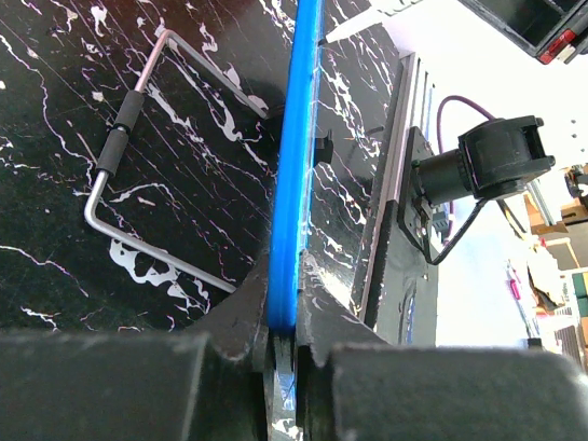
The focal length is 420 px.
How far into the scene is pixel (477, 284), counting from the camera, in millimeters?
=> About 672 millimeters.
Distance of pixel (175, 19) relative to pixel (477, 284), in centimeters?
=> About 58.6 centimeters.
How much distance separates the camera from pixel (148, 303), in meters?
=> About 0.225 meters.
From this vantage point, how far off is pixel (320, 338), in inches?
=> About 3.2 inches.
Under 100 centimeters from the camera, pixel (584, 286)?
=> No.
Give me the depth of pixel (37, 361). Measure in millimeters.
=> About 34 millimeters.
